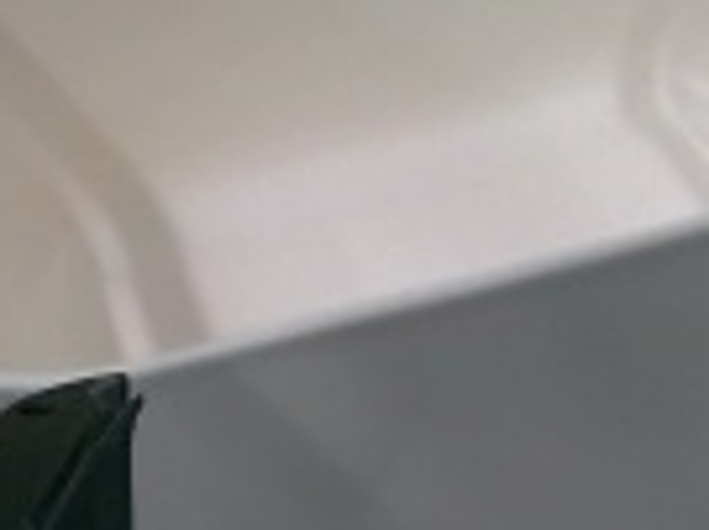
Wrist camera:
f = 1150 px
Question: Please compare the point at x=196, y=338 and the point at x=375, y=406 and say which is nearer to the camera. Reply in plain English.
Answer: The point at x=375, y=406 is nearer the lens.

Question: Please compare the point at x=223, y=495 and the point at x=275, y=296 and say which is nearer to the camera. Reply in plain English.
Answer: The point at x=223, y=495 is nearer the lens.

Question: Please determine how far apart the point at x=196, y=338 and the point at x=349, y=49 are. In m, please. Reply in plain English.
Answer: Roughly 0.095 m in a straight line.

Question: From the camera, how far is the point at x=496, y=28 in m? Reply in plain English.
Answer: Its depth is about 0.352 m.

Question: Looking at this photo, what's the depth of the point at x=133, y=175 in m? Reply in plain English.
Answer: The point at x=133, y=175 sits about 0.334 m away.

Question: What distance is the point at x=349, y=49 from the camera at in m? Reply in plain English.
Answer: Maybe 0.337 m.

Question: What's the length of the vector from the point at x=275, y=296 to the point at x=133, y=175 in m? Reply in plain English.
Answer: Looks like 0.054 m.

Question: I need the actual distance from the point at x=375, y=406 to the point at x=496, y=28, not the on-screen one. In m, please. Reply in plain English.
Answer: About 0.223 m apart.

